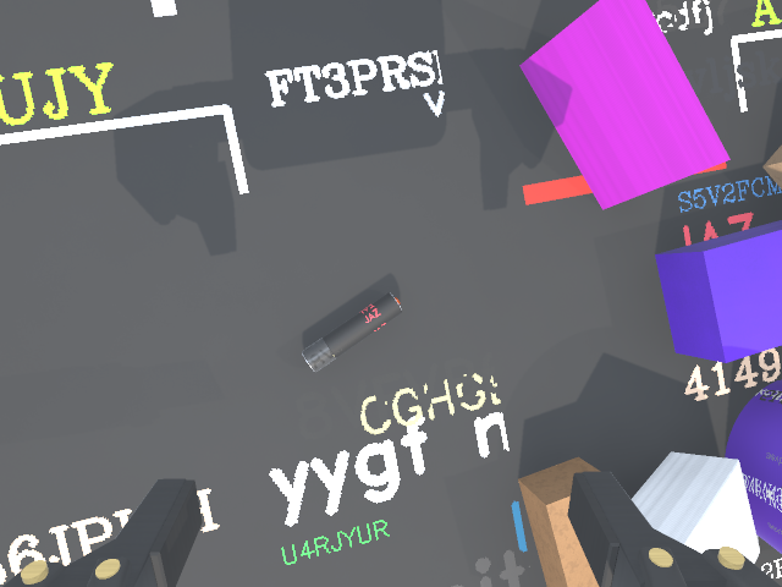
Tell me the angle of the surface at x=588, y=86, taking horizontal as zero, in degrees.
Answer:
67°
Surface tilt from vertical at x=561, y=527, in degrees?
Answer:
90°
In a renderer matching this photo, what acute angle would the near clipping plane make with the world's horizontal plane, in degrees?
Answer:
10°
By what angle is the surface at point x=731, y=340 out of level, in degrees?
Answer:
0°
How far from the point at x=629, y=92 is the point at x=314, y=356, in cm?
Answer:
16.3 cm
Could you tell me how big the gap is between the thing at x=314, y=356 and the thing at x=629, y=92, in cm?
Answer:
10.4 cm
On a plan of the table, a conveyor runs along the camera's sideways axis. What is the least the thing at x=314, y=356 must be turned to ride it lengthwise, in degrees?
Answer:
34°
